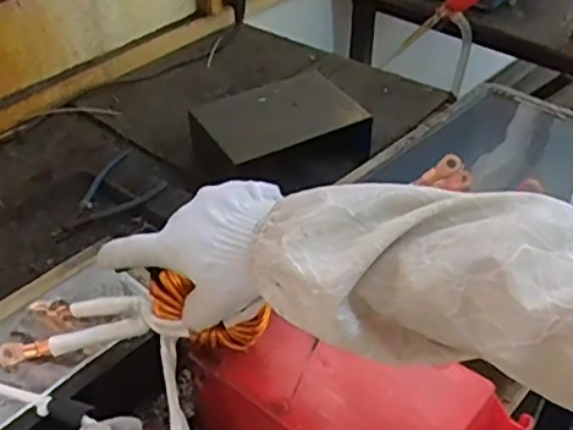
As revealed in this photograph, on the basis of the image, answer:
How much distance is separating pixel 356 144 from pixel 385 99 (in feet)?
0.478

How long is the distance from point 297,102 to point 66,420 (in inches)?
22.36

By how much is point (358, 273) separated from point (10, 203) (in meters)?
0.668

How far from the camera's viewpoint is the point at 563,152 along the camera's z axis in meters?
0.943

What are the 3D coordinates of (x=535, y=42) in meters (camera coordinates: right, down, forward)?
(0.456, -0.317, 1.270)

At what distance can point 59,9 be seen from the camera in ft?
3.400

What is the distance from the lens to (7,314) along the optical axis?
0.625 meters

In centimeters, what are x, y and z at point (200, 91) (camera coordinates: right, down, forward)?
(-14.2, -20.5, 112.4)

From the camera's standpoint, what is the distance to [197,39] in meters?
1.207

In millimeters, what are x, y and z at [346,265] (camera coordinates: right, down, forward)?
(32, 27, 362)

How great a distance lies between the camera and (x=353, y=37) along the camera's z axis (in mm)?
1588

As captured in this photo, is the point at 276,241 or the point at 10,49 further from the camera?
the point at 10,49

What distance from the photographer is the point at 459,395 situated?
50.2 cm

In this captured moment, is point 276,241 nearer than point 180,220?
Yes

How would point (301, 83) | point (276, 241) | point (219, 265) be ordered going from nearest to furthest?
point (276, 241)
point (219, 265)
point (301, 83)

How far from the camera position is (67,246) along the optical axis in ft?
2.654

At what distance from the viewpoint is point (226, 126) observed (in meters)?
0.886

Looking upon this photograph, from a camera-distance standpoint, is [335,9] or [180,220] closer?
[180,220]

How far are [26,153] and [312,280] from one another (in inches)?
28.55

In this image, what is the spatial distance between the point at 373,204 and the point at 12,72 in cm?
80.9

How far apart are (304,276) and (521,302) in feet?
0.372

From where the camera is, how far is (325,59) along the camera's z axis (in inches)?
45.43

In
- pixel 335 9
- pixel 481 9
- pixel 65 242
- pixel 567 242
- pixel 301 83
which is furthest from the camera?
pixel 335 9
